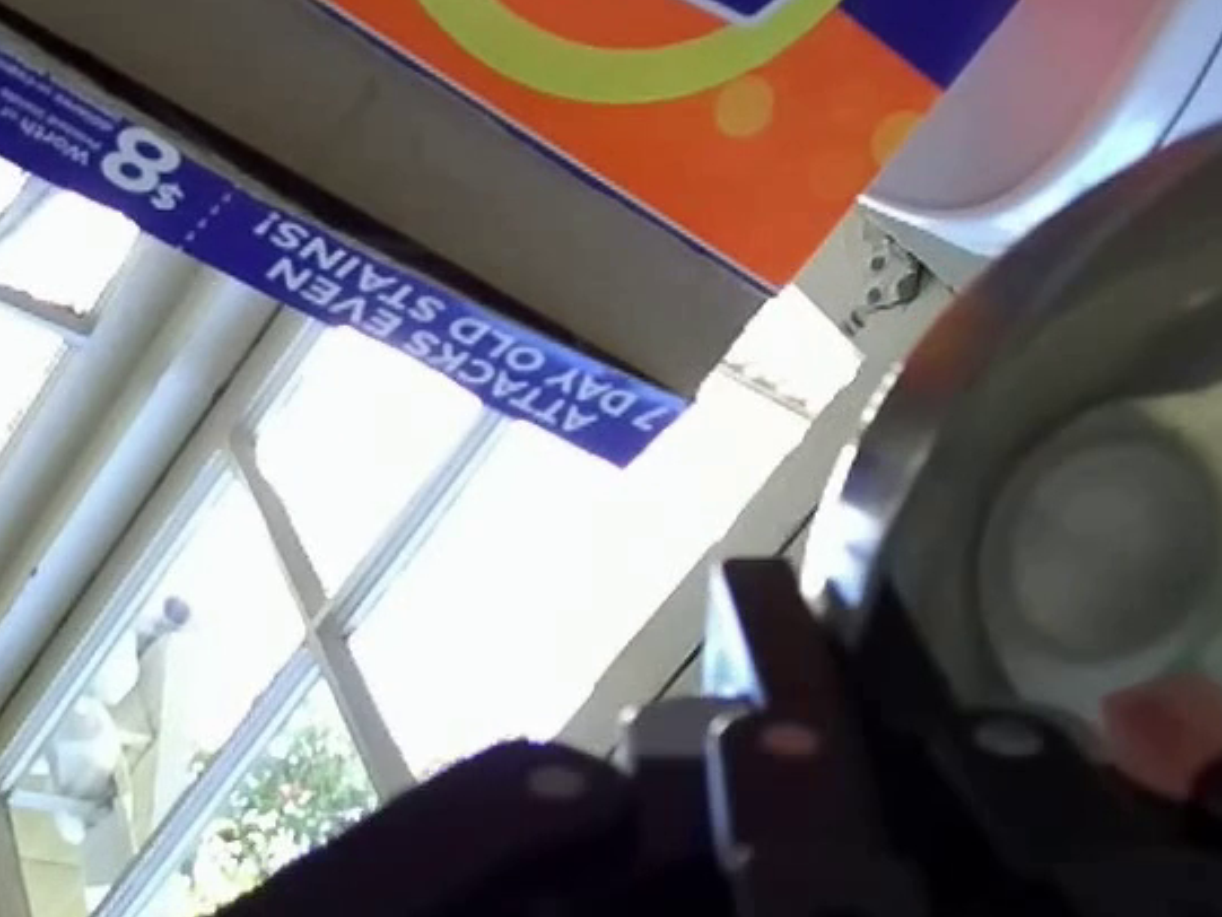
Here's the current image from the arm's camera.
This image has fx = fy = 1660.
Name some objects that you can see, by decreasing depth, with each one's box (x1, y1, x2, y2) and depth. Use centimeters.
glass window: [253, 330, 479, 592]; 144.4 cm
glass window: [355, 377, 806, 772]; 130.7 cm

